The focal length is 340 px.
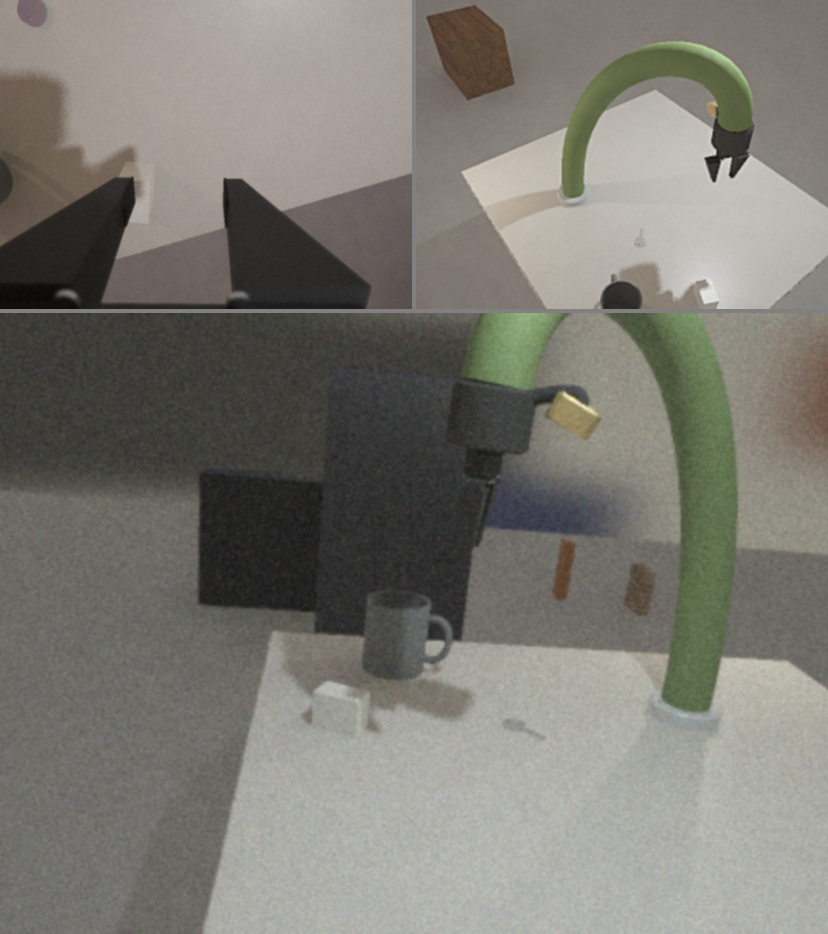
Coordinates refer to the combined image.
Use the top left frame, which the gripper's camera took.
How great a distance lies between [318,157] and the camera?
0.398 meters

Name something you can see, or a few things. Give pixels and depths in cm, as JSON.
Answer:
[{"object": "block", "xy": [141, 189], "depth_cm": 36.4}]

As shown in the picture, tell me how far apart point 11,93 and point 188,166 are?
207 mm

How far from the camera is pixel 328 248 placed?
1.340 m

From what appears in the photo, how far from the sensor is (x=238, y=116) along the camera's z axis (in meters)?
0.376

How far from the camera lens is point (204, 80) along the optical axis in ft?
1.180

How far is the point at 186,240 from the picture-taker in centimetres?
131.8

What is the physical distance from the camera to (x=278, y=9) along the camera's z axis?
0.331m

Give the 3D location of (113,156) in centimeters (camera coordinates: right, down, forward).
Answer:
(-10.7, 0.3, 39.6)

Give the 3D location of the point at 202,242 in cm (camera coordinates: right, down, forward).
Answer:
(-1.2, 34.2, 132.2)

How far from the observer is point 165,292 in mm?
1430

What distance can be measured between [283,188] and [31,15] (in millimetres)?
329

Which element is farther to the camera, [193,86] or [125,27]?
[193,86]

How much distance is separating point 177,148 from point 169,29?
130 millimetres

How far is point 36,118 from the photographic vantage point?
14.78 inches

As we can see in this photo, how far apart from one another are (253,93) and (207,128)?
6.3 cm
